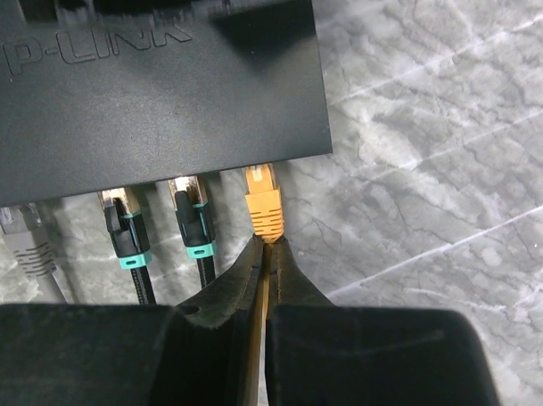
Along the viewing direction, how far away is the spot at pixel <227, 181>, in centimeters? Looks like 15.1 cm.
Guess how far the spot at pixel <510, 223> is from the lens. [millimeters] It's about 147 mm away.
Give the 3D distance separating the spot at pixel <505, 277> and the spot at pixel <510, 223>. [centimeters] I get 2.5 cm.
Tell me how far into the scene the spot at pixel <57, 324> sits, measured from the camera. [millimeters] I'd estimate 34 mm.
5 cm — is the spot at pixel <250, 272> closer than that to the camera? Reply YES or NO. NO.
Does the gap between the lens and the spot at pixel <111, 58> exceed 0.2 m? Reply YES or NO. NO.
